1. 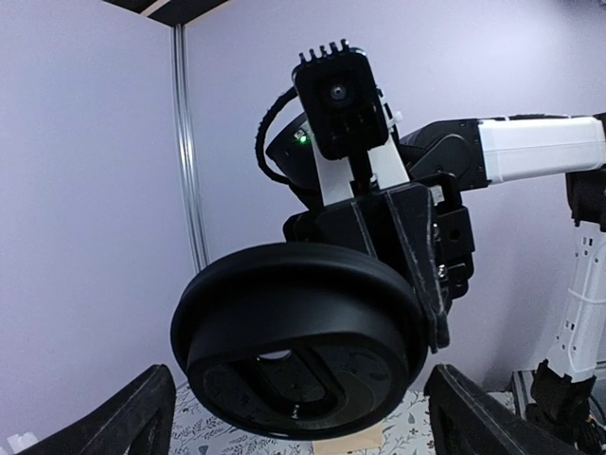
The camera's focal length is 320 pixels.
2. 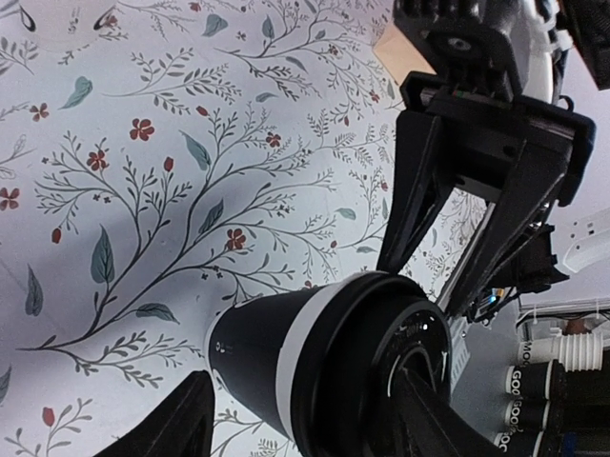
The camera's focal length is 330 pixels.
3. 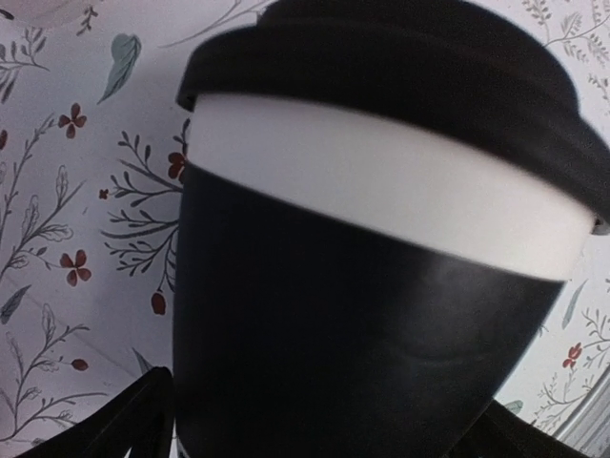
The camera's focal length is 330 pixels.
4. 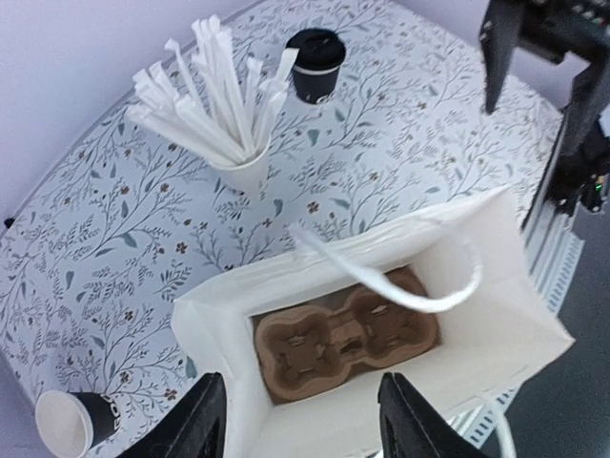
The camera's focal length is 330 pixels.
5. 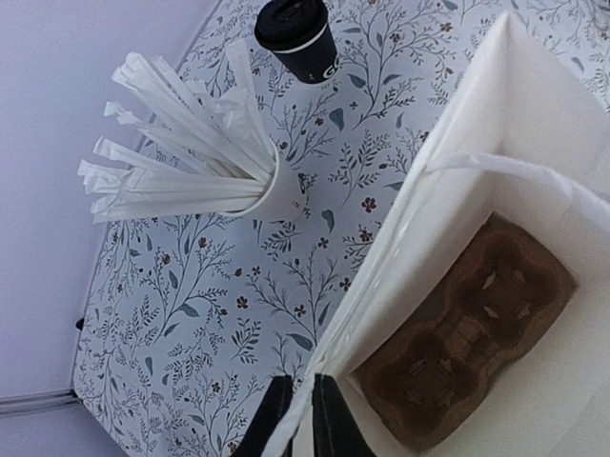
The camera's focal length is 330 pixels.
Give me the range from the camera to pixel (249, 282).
40.1 centimetres

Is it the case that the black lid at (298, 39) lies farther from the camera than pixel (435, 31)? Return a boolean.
false

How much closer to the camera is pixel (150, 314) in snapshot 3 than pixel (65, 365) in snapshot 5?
42.0 centimetres

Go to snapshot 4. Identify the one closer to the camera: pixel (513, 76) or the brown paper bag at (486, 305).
the brown paper bag at (486, 305)

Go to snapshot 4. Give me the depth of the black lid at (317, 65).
41.4 centimetres

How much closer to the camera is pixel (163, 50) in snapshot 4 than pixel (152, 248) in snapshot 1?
13.0 centimetres

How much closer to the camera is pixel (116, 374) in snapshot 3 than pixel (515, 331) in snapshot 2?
49.9 centimetres

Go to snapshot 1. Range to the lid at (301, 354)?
7.9 centimetres

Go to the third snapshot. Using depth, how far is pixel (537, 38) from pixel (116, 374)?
25.0 centimetres

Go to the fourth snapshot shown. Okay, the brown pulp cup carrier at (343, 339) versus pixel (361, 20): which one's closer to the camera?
the brown pulp cup carrier at (343, 339)

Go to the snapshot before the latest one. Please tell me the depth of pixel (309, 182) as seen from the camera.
47.5 centimetres

